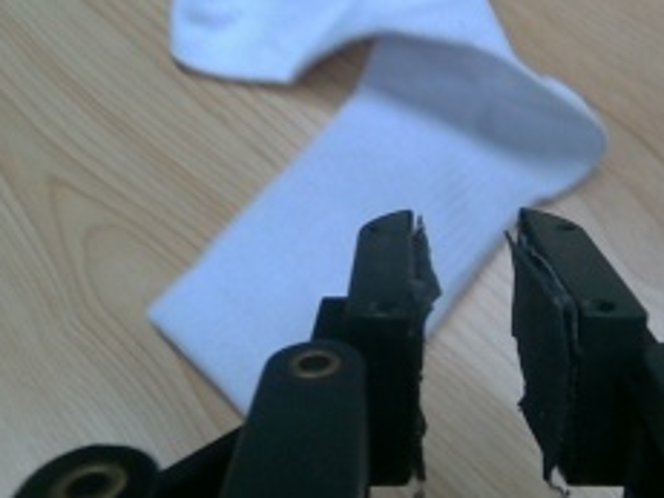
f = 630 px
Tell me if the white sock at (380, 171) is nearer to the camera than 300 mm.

yes

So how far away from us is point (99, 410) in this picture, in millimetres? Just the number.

194

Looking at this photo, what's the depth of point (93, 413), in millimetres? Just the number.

194

